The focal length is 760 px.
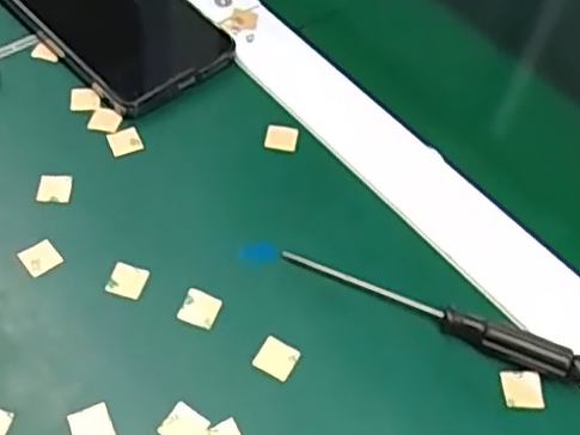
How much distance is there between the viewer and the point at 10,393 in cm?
29.9

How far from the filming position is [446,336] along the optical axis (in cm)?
33.0

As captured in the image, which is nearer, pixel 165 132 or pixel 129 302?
pixel 129 302

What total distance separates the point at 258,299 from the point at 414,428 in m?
0.084

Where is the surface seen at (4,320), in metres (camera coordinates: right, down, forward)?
(-0.122, 0.044, 0.317)

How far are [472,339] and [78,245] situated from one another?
180 mm

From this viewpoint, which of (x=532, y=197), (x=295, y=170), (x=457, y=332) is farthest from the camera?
(x=532, y=197)

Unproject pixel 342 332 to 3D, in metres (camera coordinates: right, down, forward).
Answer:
(0.022, 0.050, 0.328)

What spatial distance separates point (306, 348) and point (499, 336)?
79mm

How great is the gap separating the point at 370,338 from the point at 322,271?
0.126ft

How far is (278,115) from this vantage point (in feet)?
1.322

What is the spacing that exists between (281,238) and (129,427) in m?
0.112

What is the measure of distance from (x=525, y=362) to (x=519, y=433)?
2.9 centimetres

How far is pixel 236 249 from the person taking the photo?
1.148 ft

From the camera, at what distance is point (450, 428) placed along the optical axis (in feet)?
1.012

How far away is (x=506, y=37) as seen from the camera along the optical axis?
2.840ft

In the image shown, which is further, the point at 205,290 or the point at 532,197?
the point at 532,197

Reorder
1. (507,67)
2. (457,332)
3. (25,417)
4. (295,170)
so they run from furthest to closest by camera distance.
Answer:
1. (507,67)
2. (295,170)
3. (457,332)
4. (25,417)

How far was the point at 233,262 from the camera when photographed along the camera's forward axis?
34.6 centimetres

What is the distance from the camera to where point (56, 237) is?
1.142ft

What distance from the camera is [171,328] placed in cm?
32.6

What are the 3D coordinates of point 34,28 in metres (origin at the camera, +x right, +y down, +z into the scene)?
(-0.144, -0.107, 0.421)

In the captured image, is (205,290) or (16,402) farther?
(205,290)
